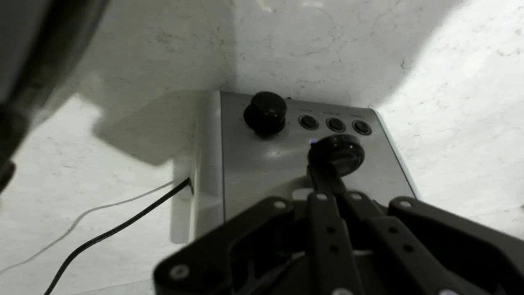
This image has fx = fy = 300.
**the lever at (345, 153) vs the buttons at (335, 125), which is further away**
The buttons

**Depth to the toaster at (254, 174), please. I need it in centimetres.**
18.5 cm

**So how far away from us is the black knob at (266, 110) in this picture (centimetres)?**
19.4 cm

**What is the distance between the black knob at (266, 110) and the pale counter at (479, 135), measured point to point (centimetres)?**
28.0 cm

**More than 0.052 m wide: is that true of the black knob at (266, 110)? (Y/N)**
N

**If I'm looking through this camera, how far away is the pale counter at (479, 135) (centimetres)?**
33.7 cm

